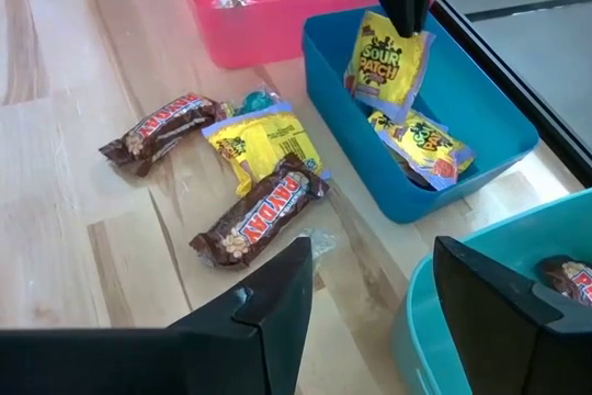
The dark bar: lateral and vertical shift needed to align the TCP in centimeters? right: 15.5, down: 9.9
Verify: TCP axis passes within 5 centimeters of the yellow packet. no
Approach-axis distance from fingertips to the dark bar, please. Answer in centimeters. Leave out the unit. 12.5
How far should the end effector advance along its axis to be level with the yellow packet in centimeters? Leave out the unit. 19.3
